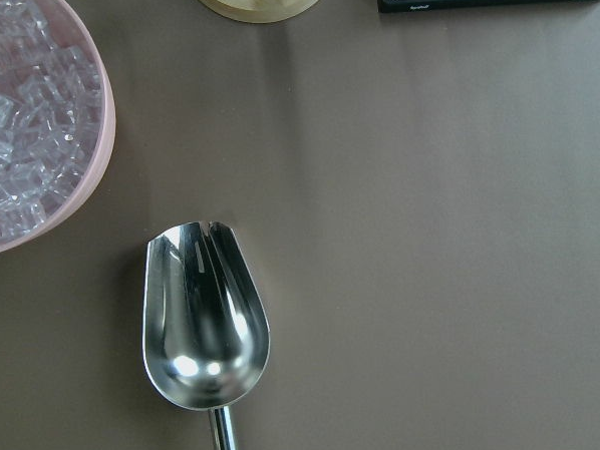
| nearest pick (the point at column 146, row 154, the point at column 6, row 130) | The point at column 6, row 130. |
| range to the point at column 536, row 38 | 16.4in. |
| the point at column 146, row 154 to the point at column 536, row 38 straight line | 14.2in. |
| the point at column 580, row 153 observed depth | 16.3in. |
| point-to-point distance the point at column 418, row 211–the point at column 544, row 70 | 6.7in. |
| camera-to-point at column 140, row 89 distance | 15.7in. |
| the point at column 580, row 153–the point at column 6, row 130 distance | 18.7in. |
